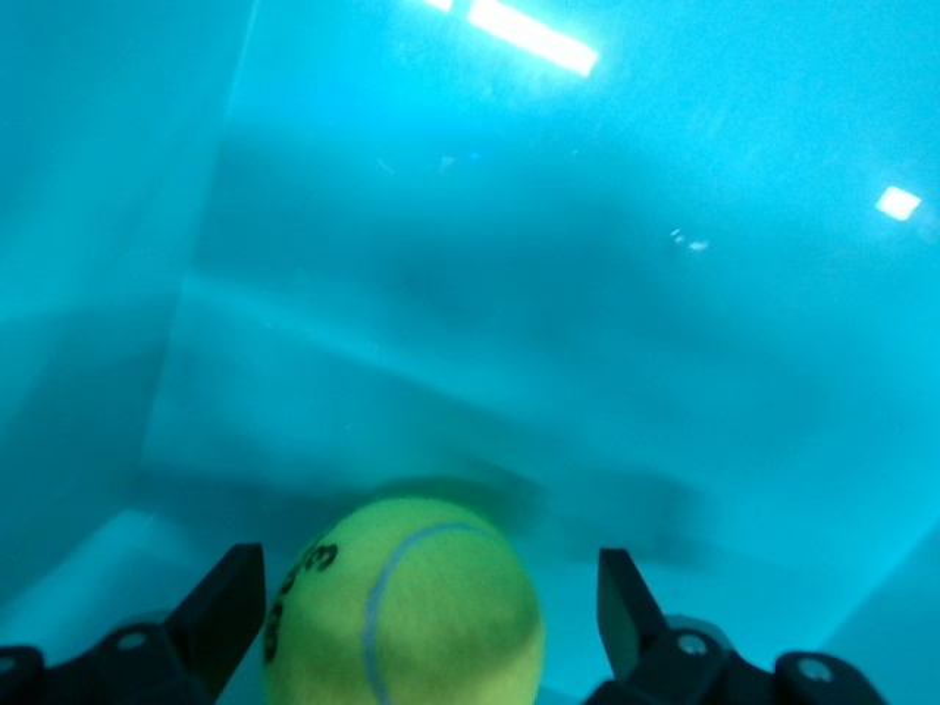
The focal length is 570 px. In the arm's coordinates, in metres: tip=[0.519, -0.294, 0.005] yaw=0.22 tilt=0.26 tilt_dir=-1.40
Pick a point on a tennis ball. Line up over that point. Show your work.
Tennis ball: at (409, 605)
Going straight down, the gripper lands at: (436, 561)
Gap right in the image ≈ -0.004 m
Gap up in the image ≈ 0.016 m, ignoring height (the point only appears below the landing spot because of the viewpoint)
Image right, in the arm's axes = (cos(yaw), sin(yaw)) = (cos(0.22), sin(0.22)) = (0.976, 0.218)
Image up, in the arm's axes = (-sin(yaw), cos(yaw)) = (-0.218, 0.976)
Move = gap right × image right + gap up × image up = -0.004 × (0.976, 0.218) + 0.016 × (-0.218, 0.976) = (-0.007, 0.015) m
Goal = tip + move = (0.519, -0.294) + (-0.007, 0.015) = (0.512, -0.279) m
Length of the move = √((-0.007)² + 0.015²) = 0.017 m
Lined up before the move (within 0.02 m)? 0.017 < 0.02, so yes
